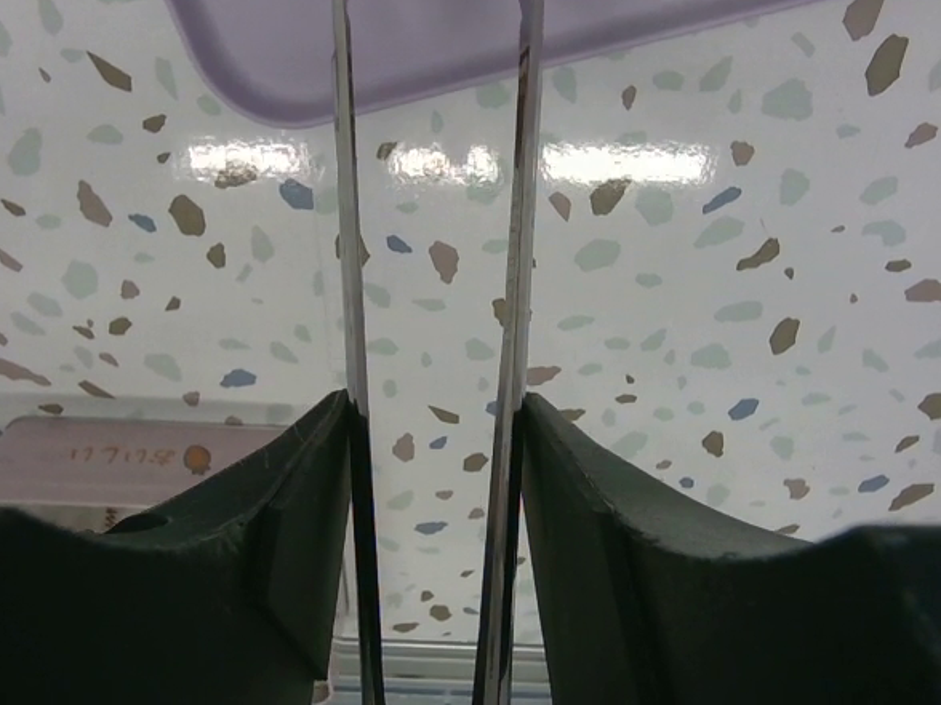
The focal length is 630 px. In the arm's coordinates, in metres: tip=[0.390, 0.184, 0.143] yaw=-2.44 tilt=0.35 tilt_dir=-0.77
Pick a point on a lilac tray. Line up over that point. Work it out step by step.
Lilac tray: at (434, 0)
Where the gripper would land: (450, 214)
Gap right in the image ≈ -0.005 m
Gap up in the image ≈ 0.080 m
Image right, in the arm's axes = (cos(yaw), sin(yaw)) = (cos(-2.44), sin(-2.44)) = (-0.764, -0.645)
Image up, in the arm's axes = (-sin(yaw), cos(yaw)) = (0.645, -0.764)
Move = gap right × image right + gap up × image up = -0.005 × (-0.764, -0.645) + 0.080 × (0.645, -0.764) = (0.055, -0.058) m
Goal = tip + move = (0.390, 0.184) + (0.055, -0.058) = (0.445, 0.126) m
Length of the move = √(0.055² + (-0.058)²) = 0.080 m
Already lined up (within 0.02 m)? 0.080 ≥ 0.02, so no
